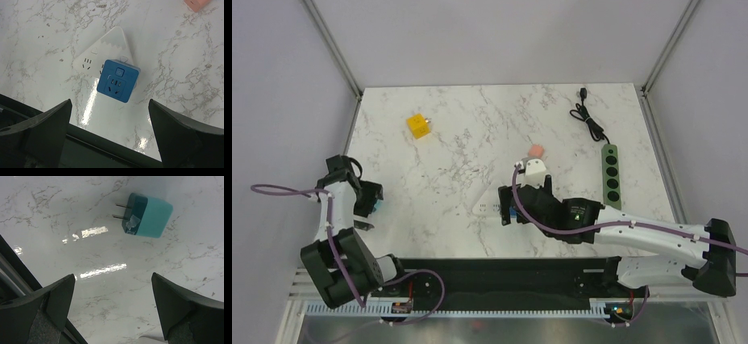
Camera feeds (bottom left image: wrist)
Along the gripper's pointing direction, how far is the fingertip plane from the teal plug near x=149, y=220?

0.045 metres

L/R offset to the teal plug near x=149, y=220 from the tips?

right by 0.039 metres

